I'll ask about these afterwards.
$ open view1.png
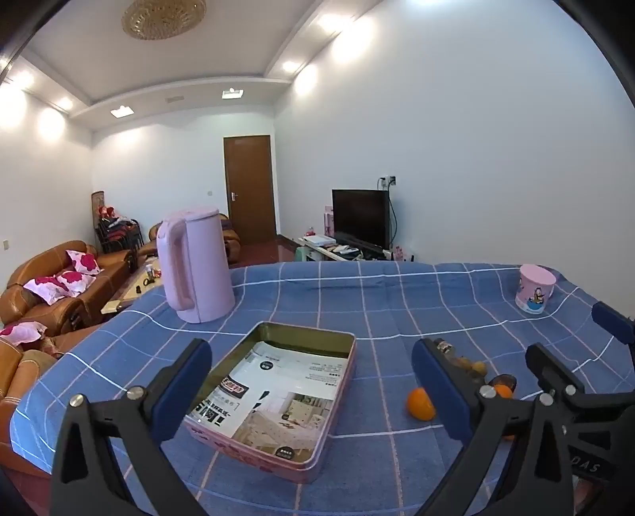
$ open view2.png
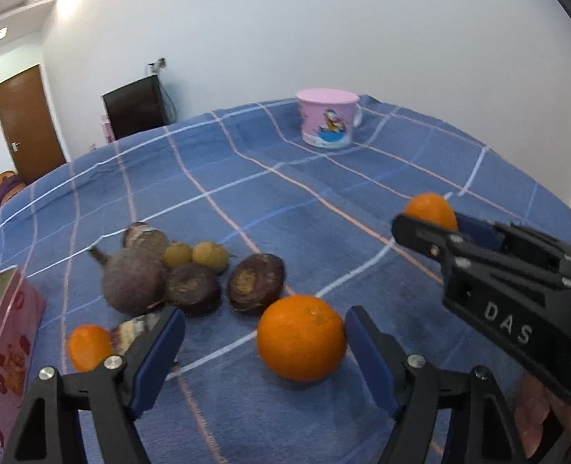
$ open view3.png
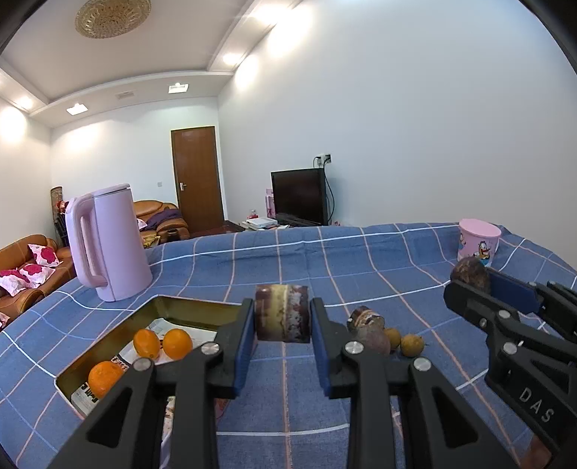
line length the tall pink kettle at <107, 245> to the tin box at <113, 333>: 207 mm
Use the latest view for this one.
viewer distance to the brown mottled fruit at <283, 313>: 107 mm
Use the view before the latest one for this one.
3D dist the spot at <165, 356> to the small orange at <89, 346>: 73 mm
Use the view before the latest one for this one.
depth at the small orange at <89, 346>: 102 mm
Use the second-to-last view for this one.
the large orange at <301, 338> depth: 104 mm
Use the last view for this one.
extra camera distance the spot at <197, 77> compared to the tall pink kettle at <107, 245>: 2568 mm
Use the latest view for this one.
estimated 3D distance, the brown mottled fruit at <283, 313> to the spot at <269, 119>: 2638 mm
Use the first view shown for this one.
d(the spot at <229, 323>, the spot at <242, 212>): 4090 mm
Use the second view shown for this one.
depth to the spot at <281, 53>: 957 mm
